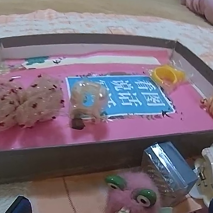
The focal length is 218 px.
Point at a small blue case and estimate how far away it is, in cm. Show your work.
Pixel: (167, 167)
Endpoints: (154, 143), (183, 198)
Span in pixels = sqrt((183 - 154)^2 + (198 - 143)^2) = 62 px
Actual span: about 4.8 cm
Distance = focal length * actual span / span in pixels = 218 * 4.8 / 62 = 16.9 cm
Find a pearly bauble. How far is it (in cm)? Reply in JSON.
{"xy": [88, 99], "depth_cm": 20.3}
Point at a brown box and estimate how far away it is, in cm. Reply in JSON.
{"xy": [48, 158], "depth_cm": 14.8}
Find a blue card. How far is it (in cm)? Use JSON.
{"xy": [122, 95], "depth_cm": 25.7}
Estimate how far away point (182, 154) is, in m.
0.194
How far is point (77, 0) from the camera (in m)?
0.695
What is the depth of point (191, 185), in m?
0.154
